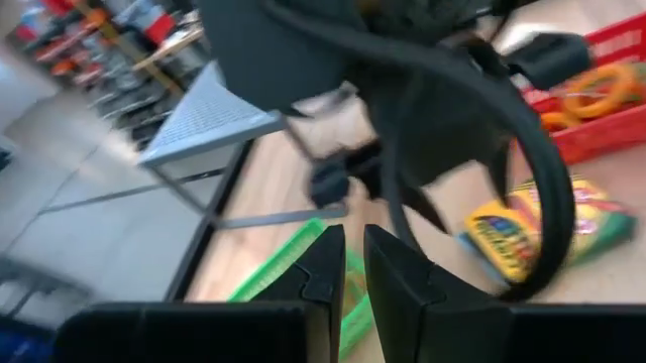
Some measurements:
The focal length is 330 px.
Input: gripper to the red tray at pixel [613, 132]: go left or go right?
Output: right
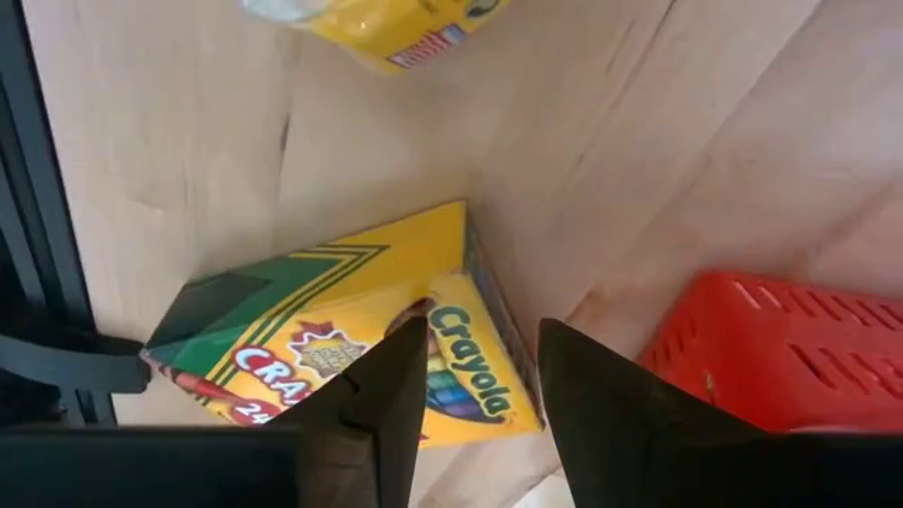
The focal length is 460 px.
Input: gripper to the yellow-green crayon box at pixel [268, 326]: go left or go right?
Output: left
